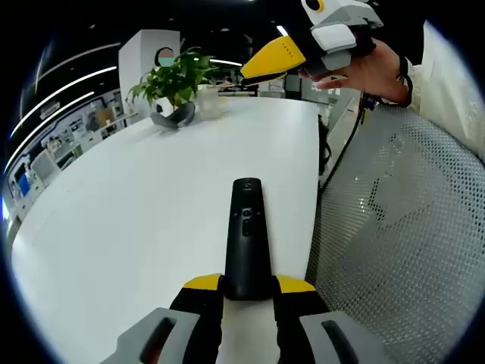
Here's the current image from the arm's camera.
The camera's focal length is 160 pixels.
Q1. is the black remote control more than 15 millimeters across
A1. Yes

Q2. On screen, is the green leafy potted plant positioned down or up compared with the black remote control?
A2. Up

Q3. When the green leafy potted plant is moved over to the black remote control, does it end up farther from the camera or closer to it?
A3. Closer

